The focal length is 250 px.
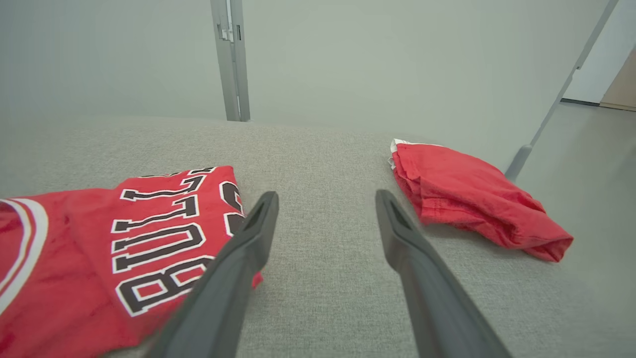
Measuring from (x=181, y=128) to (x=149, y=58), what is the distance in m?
0.358

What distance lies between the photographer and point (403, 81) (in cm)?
66.6

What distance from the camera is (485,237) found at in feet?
0.847

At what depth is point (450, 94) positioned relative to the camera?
70.2 centimetres

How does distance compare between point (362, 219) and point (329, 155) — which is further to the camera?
point (329, 155)

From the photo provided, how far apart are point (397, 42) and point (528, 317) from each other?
62.3 centimetres

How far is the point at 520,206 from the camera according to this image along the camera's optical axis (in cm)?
23.6

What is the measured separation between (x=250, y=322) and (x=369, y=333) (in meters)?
0.086

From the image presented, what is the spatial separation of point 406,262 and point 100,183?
0.337 metres

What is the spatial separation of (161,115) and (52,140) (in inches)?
14.37

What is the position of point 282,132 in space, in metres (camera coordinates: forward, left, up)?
(0.401, 0.056, 0.077)

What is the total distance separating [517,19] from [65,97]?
1214mm

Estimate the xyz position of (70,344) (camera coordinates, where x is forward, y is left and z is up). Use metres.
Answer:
(0.133, 0.146, -0.098)

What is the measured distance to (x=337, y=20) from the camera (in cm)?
57.1

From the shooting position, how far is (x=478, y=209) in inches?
9.26

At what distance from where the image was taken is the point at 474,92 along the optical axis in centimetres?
70.4

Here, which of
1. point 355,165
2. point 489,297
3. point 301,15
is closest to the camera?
point 489,297

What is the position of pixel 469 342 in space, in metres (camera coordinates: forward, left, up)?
(0.052, -0.034, -0.036)

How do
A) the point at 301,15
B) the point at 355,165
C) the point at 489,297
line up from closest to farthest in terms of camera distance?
the point at 489,297
the point at 355,165
the point at 301,15

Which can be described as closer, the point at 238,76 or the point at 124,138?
the point at 124,138

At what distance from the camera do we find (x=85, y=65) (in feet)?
1.902

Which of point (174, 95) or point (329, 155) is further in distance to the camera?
point (174, 95)

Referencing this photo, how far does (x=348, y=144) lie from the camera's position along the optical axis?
0.395 metres
